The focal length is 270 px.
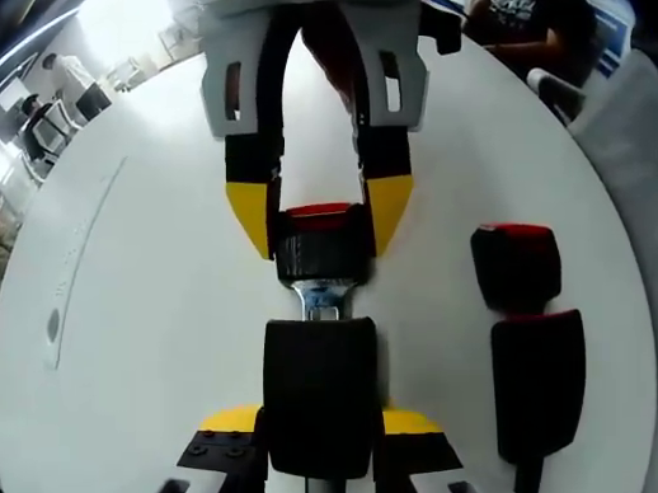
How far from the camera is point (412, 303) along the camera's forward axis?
0.457ft

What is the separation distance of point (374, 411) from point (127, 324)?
0.608ft

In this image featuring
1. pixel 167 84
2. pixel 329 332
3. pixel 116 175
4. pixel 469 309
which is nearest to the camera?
pixel 329 332

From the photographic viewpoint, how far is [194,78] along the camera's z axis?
0.373 metres

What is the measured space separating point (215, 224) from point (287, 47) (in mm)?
132

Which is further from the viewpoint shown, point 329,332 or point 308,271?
point 308,271

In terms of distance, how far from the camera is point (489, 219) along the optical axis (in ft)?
0.516

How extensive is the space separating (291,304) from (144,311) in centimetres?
11.7

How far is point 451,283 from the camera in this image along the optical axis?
0.141m

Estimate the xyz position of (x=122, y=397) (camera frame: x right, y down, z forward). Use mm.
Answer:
(-152, 105, 130)

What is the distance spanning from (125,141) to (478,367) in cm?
50.2

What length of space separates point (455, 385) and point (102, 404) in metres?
0.252

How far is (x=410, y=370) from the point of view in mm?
122

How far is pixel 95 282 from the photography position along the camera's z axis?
18.5 centimetres

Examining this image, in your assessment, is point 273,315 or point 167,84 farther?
point 167,84

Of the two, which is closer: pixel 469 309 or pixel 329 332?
pixel 329 332

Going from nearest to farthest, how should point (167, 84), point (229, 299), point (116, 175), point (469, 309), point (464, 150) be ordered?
point (469, 309), point (229, 299), point (464, 150), point (116, 175), point (167, 84)

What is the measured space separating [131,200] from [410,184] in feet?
0.883

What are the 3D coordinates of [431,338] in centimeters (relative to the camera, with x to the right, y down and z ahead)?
(5.4, 4.7, 12.8)

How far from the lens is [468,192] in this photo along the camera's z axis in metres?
0.169

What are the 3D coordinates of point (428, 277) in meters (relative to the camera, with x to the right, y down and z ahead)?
(0.057, 0.017, 0.145)

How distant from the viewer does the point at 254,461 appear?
5.7 cm

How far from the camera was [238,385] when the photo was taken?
129mm
